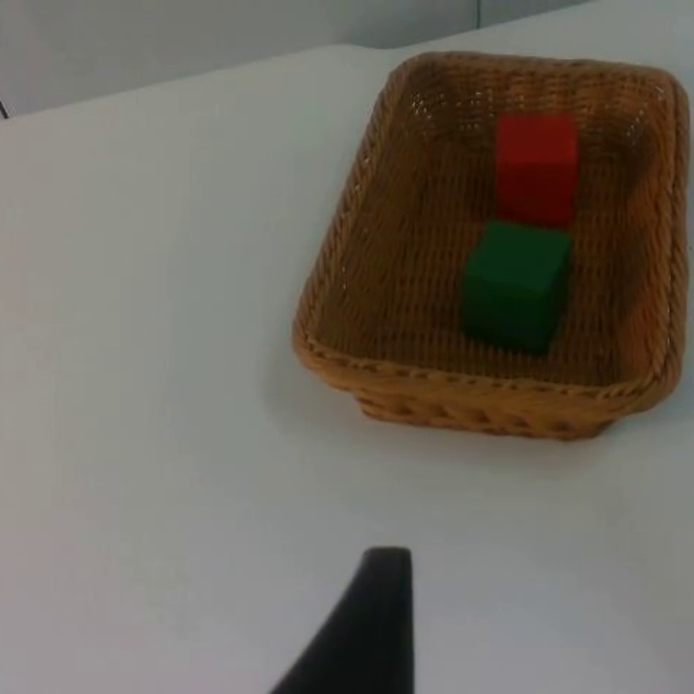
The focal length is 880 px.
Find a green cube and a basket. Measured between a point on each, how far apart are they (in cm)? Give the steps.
Green cube: pixel (515, 275), depth ≈ 46.7 cm
Basket: pixel (378, 328), depth ≈ 51.6 cm
Gap in the image plane ≈ 8.0 cm
Depth gap = 51.6 − 46.7 = 4.9 cm
Straight-line distance = √(gap in the image plane² + depth gap²) = √(8.0² + 4.9²) = 9.4 cm
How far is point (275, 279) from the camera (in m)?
0.56
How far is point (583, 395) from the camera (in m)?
0.41
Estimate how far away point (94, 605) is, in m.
0.42
